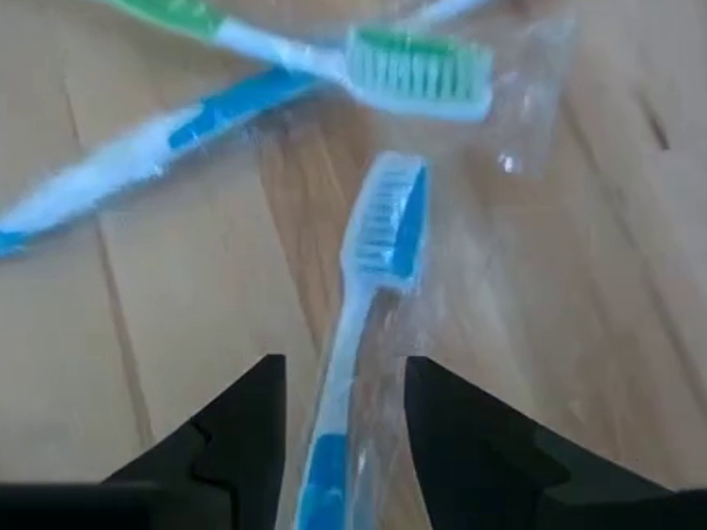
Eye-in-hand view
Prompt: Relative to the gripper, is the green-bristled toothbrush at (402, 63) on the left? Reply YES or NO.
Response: NO.

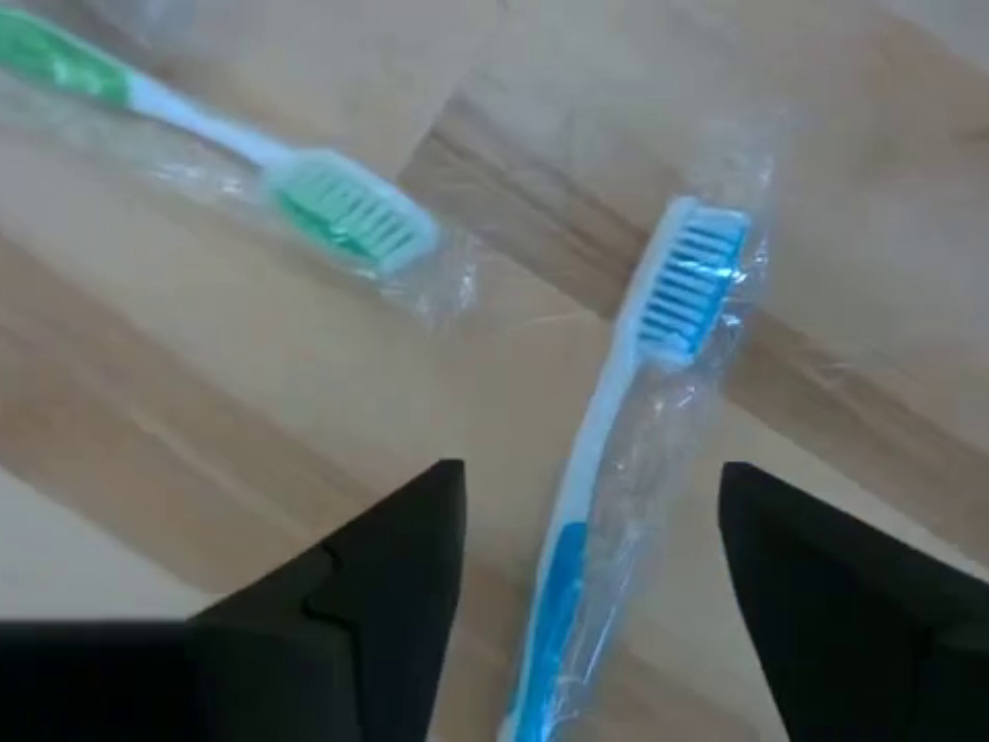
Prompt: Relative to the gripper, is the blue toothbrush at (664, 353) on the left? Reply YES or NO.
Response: NO.

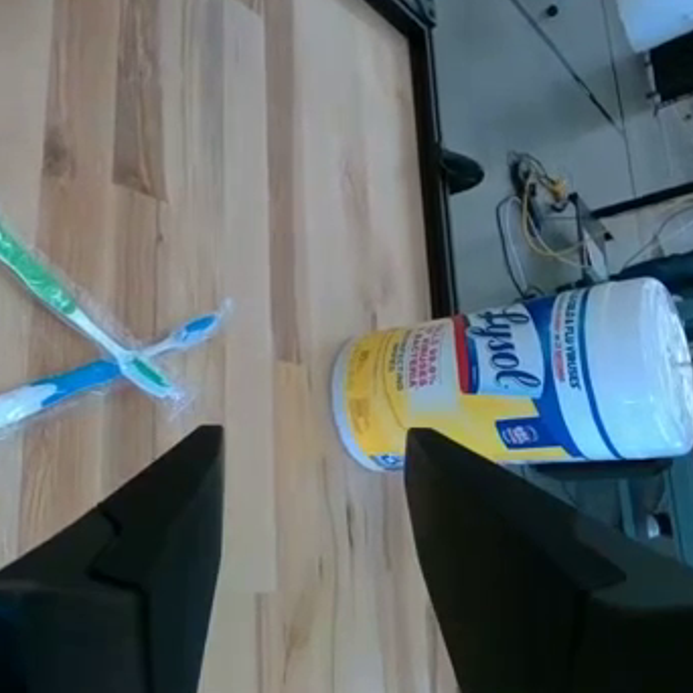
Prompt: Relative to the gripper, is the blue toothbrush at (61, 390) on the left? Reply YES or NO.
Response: YES.

